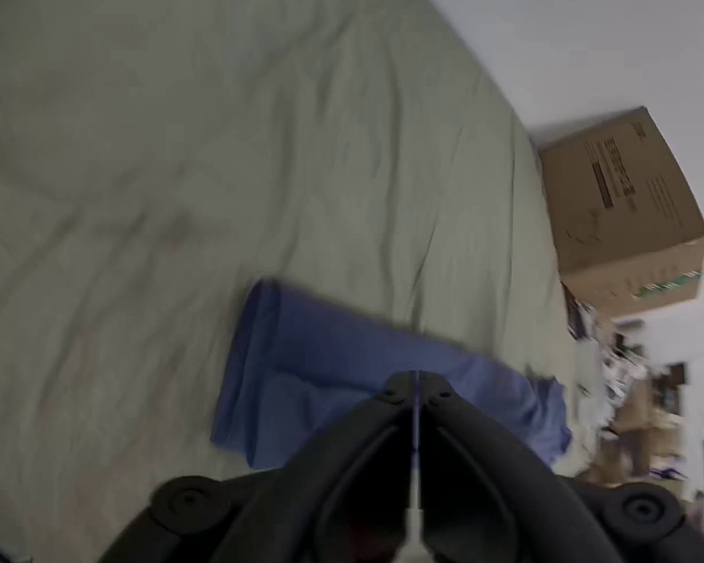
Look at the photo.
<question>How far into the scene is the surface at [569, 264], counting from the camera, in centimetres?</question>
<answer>It's about 84.0 centimetres away.</answer>
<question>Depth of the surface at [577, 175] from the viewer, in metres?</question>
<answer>Roughly 0.911 metres.</answer>
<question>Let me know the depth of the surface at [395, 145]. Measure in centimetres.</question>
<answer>Depth: 37.3 centimetres.</answer>
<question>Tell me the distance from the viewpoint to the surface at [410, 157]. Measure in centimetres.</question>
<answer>Somewhere near 39.0 centimetres.</answer>
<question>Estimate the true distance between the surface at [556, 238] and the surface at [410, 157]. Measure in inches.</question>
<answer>roughly 30.5 inches</answer>
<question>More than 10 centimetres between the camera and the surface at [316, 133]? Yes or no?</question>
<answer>Yes.</answer>
